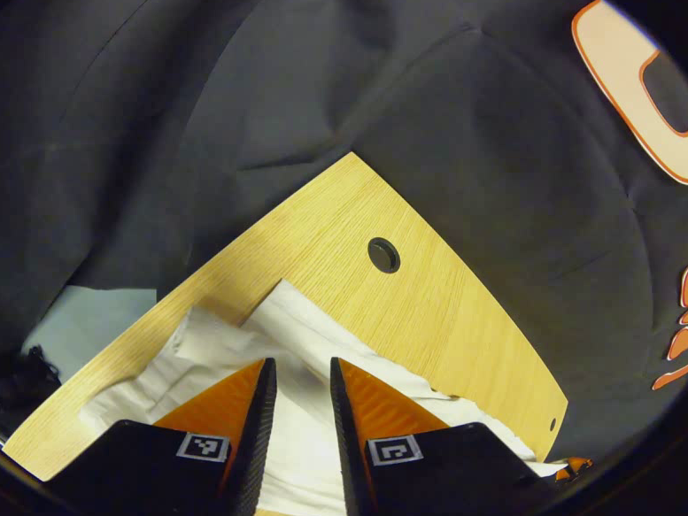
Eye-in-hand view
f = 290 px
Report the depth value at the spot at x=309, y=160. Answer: About 42.3 cm
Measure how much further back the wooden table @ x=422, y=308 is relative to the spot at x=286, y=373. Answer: About 15.5 cm
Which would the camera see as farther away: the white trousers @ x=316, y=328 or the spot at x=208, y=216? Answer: The spot at x=208, y=216
